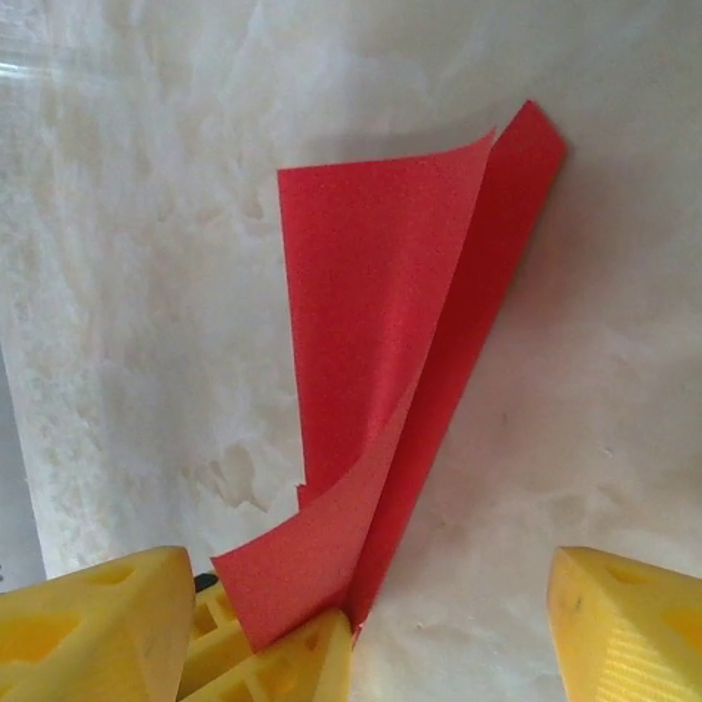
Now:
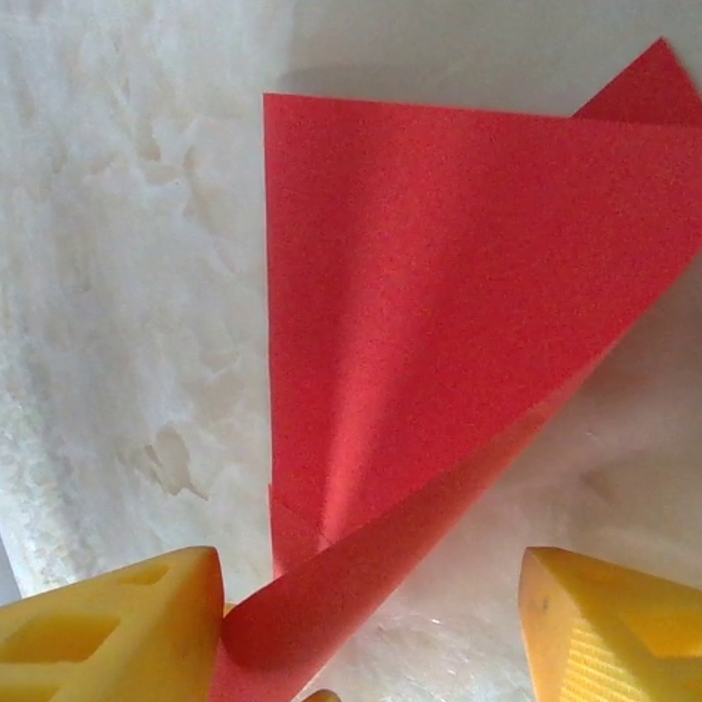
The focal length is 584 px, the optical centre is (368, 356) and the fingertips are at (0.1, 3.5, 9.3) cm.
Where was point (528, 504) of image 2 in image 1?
[554, 510]
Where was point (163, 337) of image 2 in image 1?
[243, 365]
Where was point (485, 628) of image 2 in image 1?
[514, 622]
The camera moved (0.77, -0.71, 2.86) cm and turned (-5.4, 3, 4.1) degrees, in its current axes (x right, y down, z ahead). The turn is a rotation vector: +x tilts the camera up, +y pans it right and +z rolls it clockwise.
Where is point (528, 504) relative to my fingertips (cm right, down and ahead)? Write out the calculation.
Same point in image 1: (554, 510)
Lens distortion: small
Corrected for the turn = (554, 510) rotated by (5.4, -3, -4.1) degrees = (526, 439)
Shift in y = 439 - 504 = -65 px
Pixels from centre = 439 - 356 = 83 px
Depth = (focal length × move down - pixels from centre × move ahead) / shift = (584 × (-0.71) - 83 × 2.86) / (-65) = (-414.64 - 237.38) / (-65) = -652.02 / (-65) = 10.0 cm
Right of the camera = (x - centre x) × depth / focal length = (528 - 368) × 10.0 / 584 = 2.7 cm
Down from the camera = (y - centre y) × depth / focal length = (504 - 356) × 10.0 / 584 = 2.5 cm
Offset = (right, down, depth) - fingertips = (2.7, 2.5, 10.0) - (0.1, 3.5, 9.3) = (2.6, -1.0, 0.7) cm
Between the fingers? maybe
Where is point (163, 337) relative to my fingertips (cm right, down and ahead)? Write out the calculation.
Same point in image 1: (243, 365)
Lens distortion: small
Corrected for the turn = (243, 365) rotated by (5.4, -3, -4.1) degrees = (209, 320)
Shift in x = 209 - 163 = 46 px
Pixels from centre = 209 - 368 = -159 px
Depth = (focal length × move right - pixels from centre × move ahead) / shift = (584 × 0.77 - (-159) × 2.86) / 46 = (449.68 - (-454.74)) / 46 = 904.42 / 46 = 19.7 cm
Right of the camera = (x - centre x) × depth / focal length = (163 - 368) × 19.7 / 584 = -6.9 cm
Down from the camera = (y - centre y) × depth / focal length = (337 - 356) × 19.7 / 584 = -0.6 cm
Offset = (right, down, depth) - fingertips = (-6.9, -0.6, 19.7) - (0.1, 3.5, 9.3) = (-7.0, -4.1, 10.4) cm
Between the fingers? no
